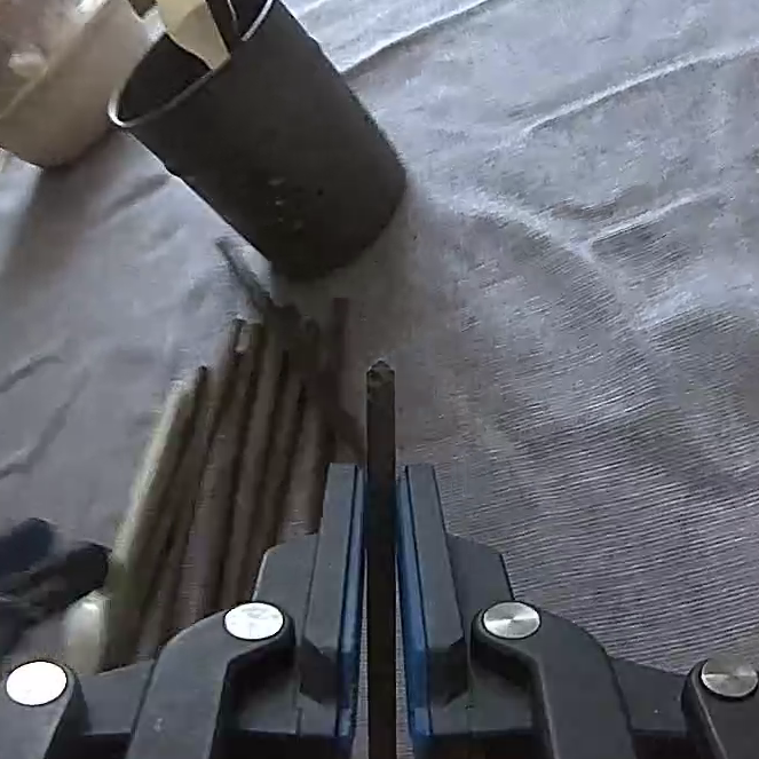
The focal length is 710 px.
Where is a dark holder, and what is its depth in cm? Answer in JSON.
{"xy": [274, 140], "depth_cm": 24.6}
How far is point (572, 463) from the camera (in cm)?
19.1
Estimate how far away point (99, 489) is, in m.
0.297
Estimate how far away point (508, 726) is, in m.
0.063
